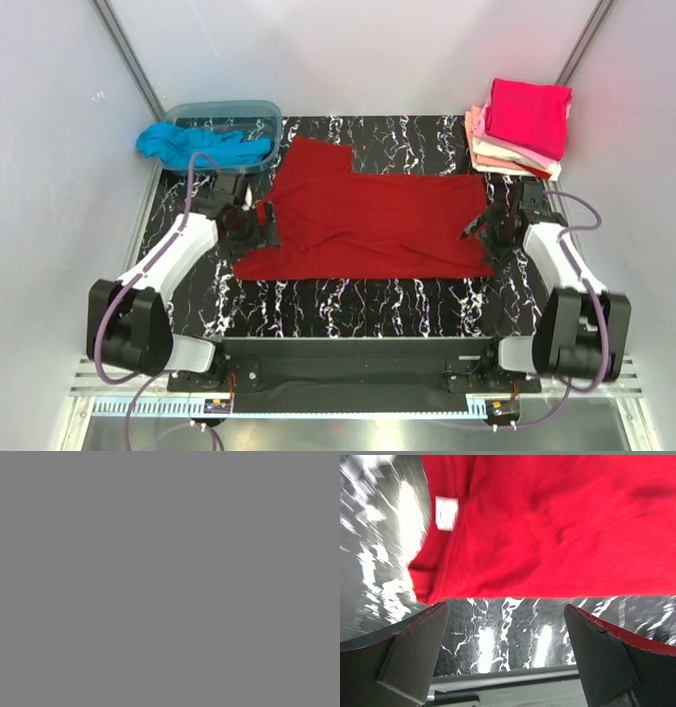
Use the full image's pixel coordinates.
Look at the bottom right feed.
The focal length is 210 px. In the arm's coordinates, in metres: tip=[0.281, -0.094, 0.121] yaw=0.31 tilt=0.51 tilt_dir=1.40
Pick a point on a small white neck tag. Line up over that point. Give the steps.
Small white neck tag: pixel (446, 513)
Going straight down, the gripper lands at: (485, 566)
Error right in the picture ≈ -0.038 m
Error up in the picture ≈ 0.058 m
Picture right, in the arm's axes = (cos(yaw), sin(yaw)) = (cos(0.31), sin(0.31)) = (0.952, 0.305)
Picture up, in the arm's axes = (-sin(yaw), cos(yaw)) = (-0.305, 0.952)
Move = error right * picture right + error up * picture up = -0.038 * (0.952, 0.305) + 0.058 * (-0.305, 0.952) = (-0.054, 0.044) m
New position = tip + move = (0.281, -0.094) + (-0.054, 0.044) = (0.227, -0.050) m
Distance to move = sqrt((-0.054)^2 + 0.044^2) = 0.070 m
Lined up already (within 0.02 m)? 0.070 >= 0.02, so no
